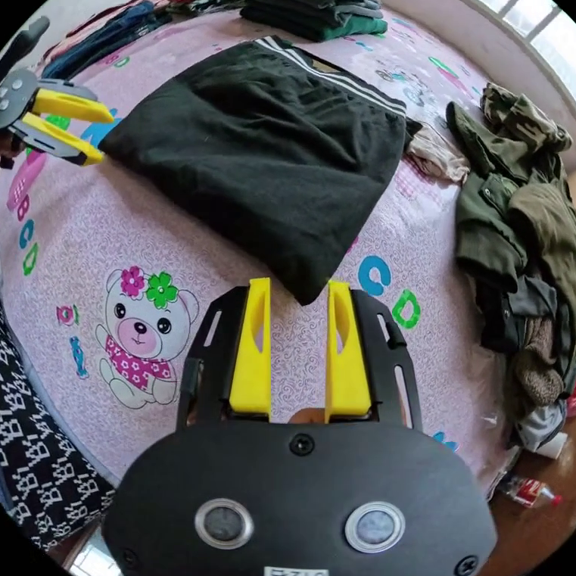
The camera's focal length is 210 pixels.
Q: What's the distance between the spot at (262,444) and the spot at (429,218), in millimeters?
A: approximately 356 mm
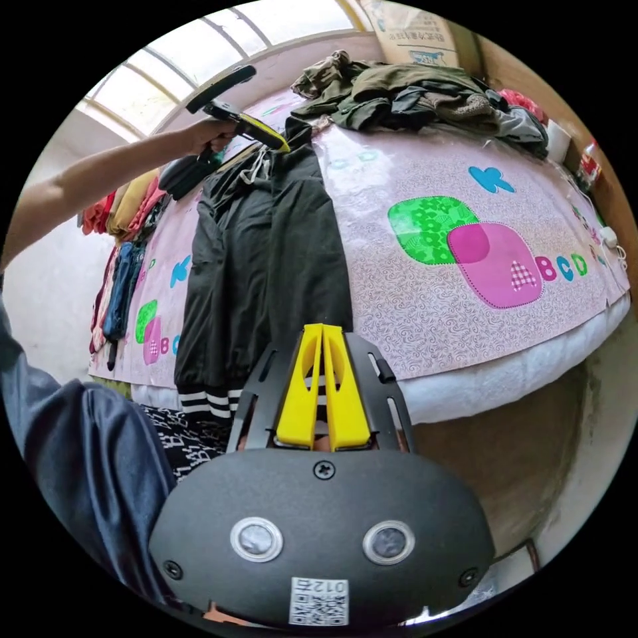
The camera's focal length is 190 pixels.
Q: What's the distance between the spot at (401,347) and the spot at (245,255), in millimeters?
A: approximately 311 mm
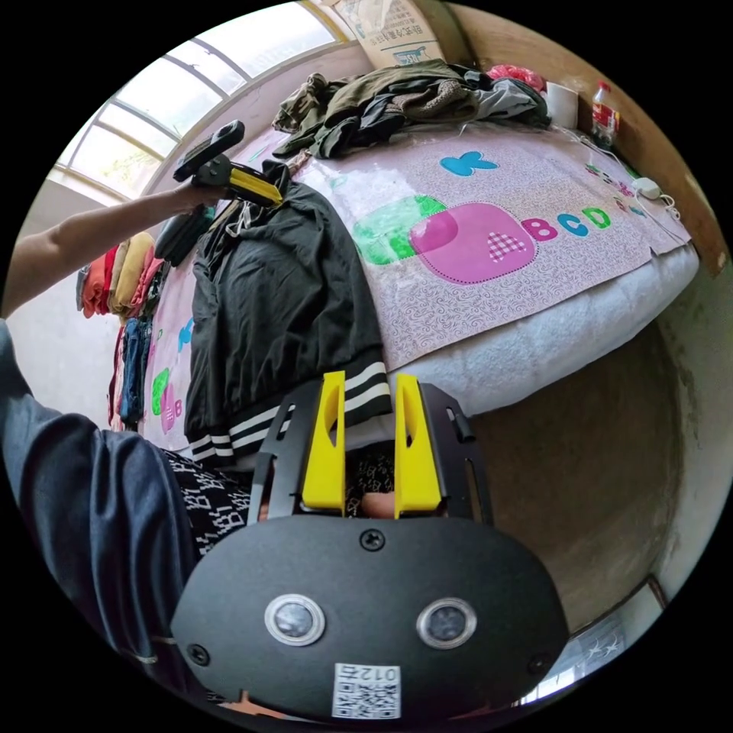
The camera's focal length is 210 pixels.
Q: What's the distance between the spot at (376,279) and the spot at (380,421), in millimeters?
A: approximately 177 mm
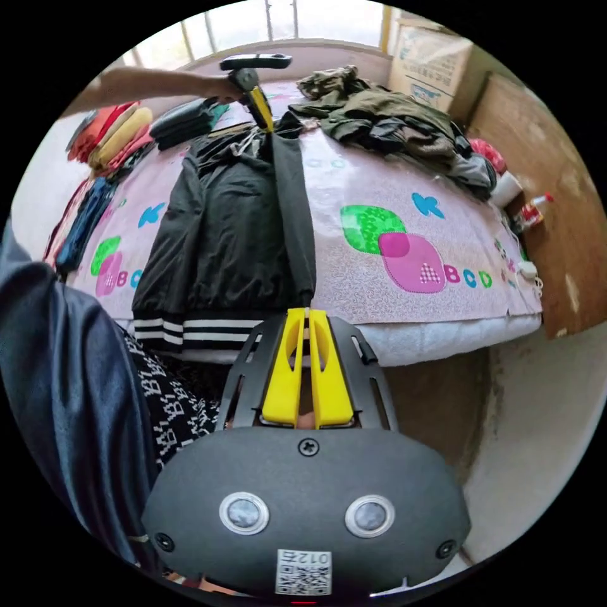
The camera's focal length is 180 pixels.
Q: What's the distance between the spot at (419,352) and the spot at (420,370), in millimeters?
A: approximately 992 mm
